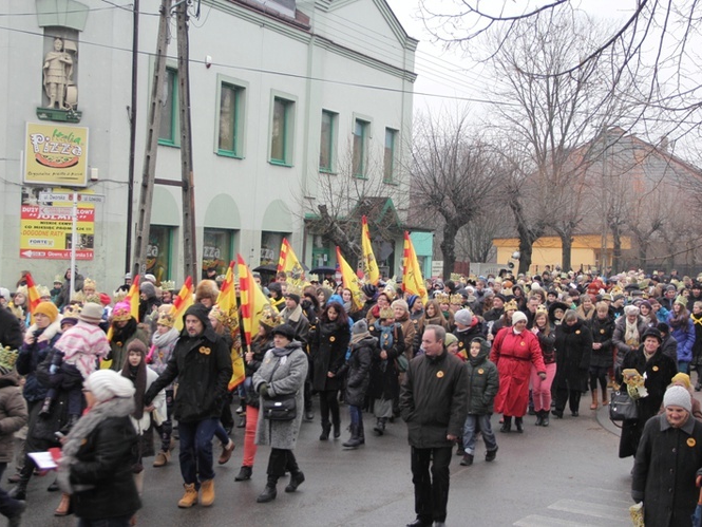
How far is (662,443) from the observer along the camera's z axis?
6384mm

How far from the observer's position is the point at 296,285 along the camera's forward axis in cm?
1583

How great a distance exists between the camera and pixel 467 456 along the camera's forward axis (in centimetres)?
997

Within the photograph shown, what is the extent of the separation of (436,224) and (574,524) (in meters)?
31.2

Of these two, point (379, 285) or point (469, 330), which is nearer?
point (469, 330)

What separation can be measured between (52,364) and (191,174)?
34.3ft

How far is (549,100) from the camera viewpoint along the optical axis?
43.6ft

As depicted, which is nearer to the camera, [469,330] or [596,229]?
[469,330]

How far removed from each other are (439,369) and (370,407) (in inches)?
240

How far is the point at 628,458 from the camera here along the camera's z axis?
10775mm

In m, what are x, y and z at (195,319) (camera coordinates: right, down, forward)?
(-1.37, 0.49, 7.79)

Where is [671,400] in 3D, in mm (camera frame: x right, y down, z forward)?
(2321, 993, 6368)

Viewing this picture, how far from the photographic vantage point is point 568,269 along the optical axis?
129ft

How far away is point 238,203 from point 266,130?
2617 mm

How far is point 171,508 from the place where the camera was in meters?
7.83

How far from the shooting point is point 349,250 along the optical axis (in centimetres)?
2799

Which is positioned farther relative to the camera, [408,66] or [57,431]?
[408,66]

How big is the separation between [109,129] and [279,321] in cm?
1424

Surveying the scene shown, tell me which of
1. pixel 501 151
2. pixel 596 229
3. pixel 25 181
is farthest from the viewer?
pixel 596 229

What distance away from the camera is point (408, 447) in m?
10.9

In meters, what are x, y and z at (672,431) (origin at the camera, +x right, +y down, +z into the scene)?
(2.34, 1.22, 6.39)

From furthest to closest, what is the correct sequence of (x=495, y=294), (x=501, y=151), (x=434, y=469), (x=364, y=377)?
(x=501, y=151) > (x=495, y=294) > (x=364, y=377) > (x=434, y=469)

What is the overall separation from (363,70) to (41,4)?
12958 millimetres
